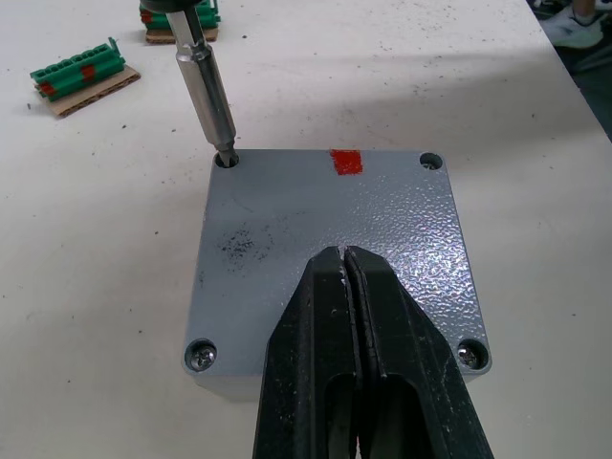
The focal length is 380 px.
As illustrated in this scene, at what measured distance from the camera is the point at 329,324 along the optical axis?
0.067m

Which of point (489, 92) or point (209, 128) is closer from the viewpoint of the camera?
point (209, 128)

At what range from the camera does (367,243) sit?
106 millimetres

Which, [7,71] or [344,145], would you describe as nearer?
[344,145]

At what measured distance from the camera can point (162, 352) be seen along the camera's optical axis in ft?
0.454

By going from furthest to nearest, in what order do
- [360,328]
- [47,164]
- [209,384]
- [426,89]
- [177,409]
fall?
1. [426,89]
2. [47,164]
3. [177,409]
4. [209,384]
5. [360,328]

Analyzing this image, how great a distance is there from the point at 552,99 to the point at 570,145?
37mm

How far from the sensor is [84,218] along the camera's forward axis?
16.9 centimetres

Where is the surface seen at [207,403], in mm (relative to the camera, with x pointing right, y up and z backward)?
(-35, -61, -130)

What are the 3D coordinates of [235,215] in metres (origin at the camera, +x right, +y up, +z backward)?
(-0.021, 0.004, -0.109)

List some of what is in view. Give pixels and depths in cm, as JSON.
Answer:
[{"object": "lid", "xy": [296, 225], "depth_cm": 10.8}]

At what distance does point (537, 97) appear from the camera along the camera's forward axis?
21.7 cm

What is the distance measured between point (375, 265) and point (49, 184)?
0.170 meters

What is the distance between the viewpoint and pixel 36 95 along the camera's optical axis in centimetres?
21.2

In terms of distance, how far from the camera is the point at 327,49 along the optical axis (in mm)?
235

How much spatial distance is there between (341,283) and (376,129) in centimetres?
13.7

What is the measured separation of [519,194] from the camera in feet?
0.586

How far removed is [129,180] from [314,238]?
0.387 ft
